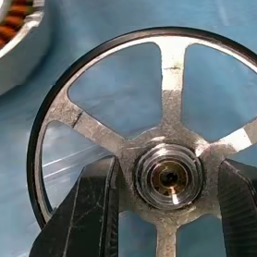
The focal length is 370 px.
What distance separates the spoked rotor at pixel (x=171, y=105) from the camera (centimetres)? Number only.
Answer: 10.3
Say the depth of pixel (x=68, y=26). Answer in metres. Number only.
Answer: 0.180
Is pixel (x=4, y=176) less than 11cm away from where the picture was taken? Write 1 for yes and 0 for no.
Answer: 0
